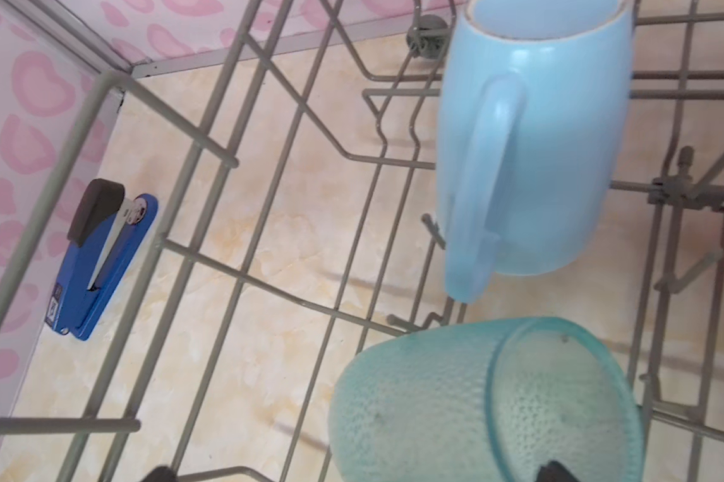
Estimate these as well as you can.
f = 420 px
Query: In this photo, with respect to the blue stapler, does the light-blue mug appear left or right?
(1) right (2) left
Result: 1
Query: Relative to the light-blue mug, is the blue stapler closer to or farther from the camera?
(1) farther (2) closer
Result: 1
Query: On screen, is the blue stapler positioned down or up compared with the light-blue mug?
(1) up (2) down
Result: 2
